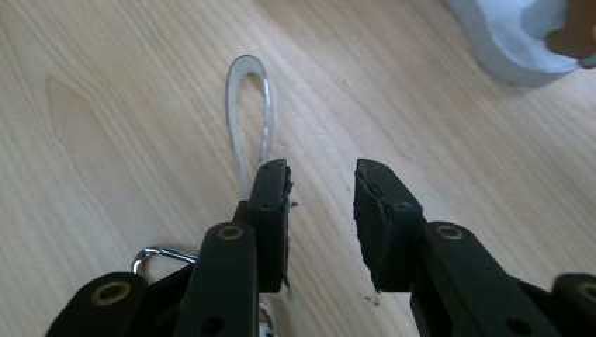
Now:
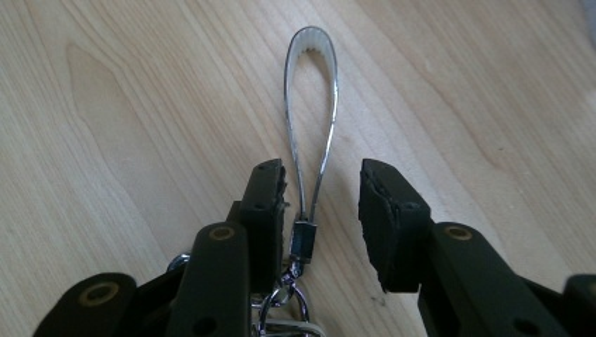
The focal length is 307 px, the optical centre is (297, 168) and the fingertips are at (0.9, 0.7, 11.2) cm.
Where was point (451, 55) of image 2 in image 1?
[366, 73]
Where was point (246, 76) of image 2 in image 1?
[199, 98]
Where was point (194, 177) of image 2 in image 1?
[156, 184]
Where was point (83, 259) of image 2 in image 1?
[58, 260]
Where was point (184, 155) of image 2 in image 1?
[148, 165]
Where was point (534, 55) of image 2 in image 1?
[432, 70]
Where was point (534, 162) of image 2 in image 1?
[439, 155]
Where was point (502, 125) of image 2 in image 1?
[411, 127]
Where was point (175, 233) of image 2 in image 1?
[140, 233]
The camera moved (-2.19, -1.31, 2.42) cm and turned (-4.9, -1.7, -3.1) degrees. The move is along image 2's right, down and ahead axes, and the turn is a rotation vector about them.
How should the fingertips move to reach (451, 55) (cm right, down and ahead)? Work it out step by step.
Same point in image 1: (366, 73)
Lens distortion: small
With the camera's turn undone = (366, 73) rotated by (4.9, 1.7, 3.1) degrees = (384, 47)
Disparity in x = 384 - 451 = -67 px
Pixels from centre = 384 - 297 = 87 px
Depth = (focal length * move right - pixels from centre * move ahead) / disparity = (307 * (-2.19) - 87 * 2.42) / (-67) = (-672.33 - 210.54) / (-67) = -882.87 / (-67) = 13.2 cm
Right of the camera = (x - centre x) * depth / focal length = (451 - 297) * 13.2 / 307 = 6.6 cm
Down from the camera = (y - centre y) * depth / focal length = (55 - 168) * 13.2 / 307 = -4.9 cm
Offset = (right, down, depth) - fingertips = (6.6, -4.9, 13.2) - (0.9, 0.7, 11.2) = (5.7, -5.6, 2.0) cm
Would closing now pinch that exact spot? no
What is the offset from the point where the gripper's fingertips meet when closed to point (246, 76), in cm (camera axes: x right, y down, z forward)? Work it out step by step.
Same point in image 1: (199, 98)
Lens distortion: small
With the camera's turn undone = (199, 98) rotated by (4.9, 1.7, 3.1) degrees = (211, 65)
Disparity in x = 211 - 246 = -35 px
Pixels from centre = 211 - 297 = -86 px
Depth = (focal length * move right - pixels from centre * move ahead) / disparity = (307 * (-2.19) - (-86) * 2.42) / (-35) = (-672.33 - (-208.12)) / (-35) = -464.21 / (-35) = 13.3 cm
Right of the camera = (x - centre x) * depth / focal length = (246 - 297) * 13.3 / 307 = -2.2 cm
Down from the camera = (y - centre y) * depth / focal length = (76 - 168) * 13.3 / 307 = -4.0 cm
Offset = (right, down, depth) - fingertips = (-2.2, -4.0, 13.3) - (0.9, 0.7, 11.2) = (-3.1, -4.7, 2.1) cm
Would closing now pinch that exact spot? no
